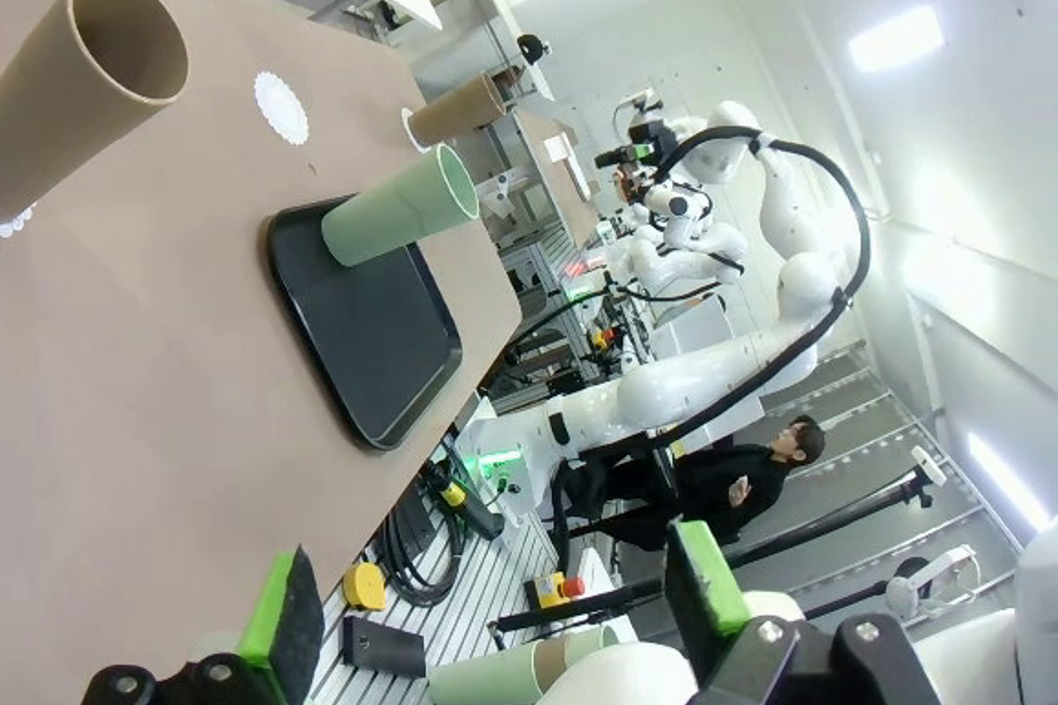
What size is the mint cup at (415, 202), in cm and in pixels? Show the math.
Actual span ≈ 17.0 cm
Edges: (327, 246), (468, 176)
Span in pixels = sqrt((468 - 327)^2 + (246 - 176)^2) = 157 px
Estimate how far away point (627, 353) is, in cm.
288.5
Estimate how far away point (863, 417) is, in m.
4.358
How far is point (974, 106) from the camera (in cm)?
232.1
